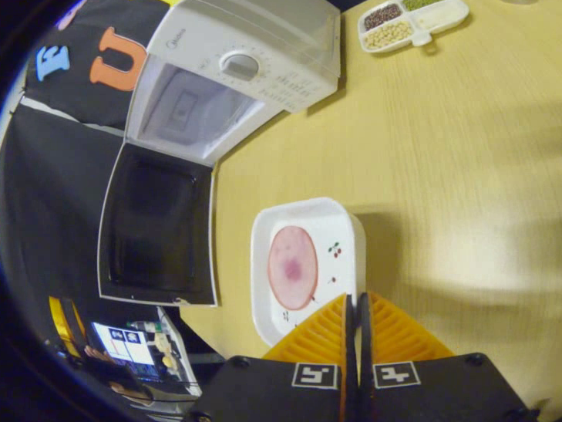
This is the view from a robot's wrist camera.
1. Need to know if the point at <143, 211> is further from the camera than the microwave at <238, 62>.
Yes.
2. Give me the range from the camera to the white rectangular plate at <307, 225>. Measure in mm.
213 millimeters.
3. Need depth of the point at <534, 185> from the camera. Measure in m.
0.099 meters.
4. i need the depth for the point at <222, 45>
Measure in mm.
192 millimeters.
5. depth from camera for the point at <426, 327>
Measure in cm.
15.0 centimeters.
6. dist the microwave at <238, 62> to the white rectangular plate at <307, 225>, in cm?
20.4 centimeters.
